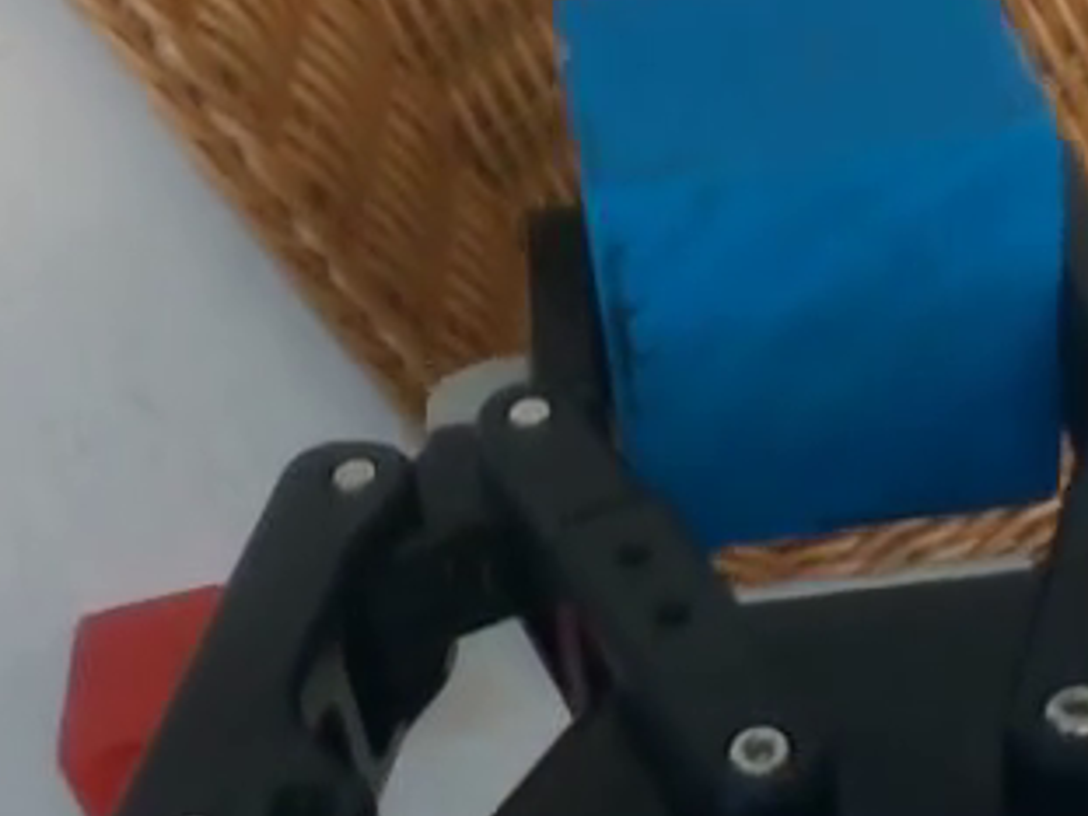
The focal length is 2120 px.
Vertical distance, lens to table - 15.6 inches
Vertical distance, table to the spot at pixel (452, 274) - 1.6 inches
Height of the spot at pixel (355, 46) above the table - 1.0 inches
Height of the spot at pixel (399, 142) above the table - 1.2 inches
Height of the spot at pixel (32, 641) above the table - 0.0 inches
